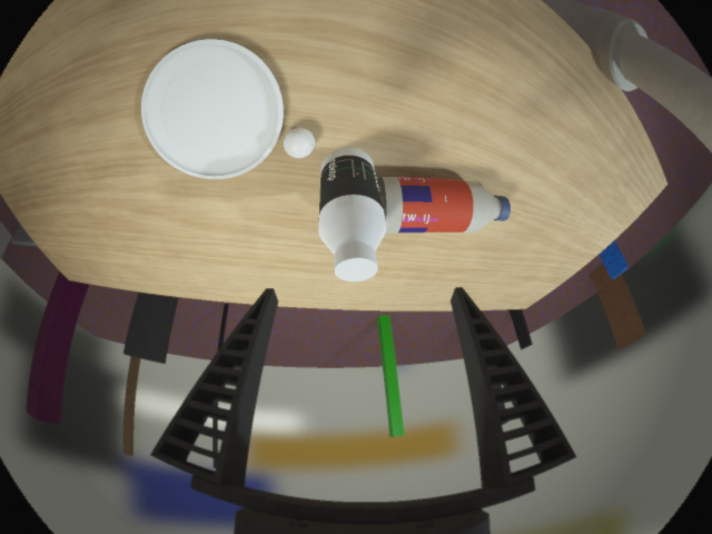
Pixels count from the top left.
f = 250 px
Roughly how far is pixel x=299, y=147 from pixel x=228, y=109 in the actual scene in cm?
8
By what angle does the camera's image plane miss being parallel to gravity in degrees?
33
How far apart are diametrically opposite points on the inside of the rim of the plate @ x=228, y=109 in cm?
13
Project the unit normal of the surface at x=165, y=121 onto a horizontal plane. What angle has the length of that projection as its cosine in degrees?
87
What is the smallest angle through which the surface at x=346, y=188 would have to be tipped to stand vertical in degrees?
0
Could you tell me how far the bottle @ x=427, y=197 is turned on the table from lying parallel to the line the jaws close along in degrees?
3
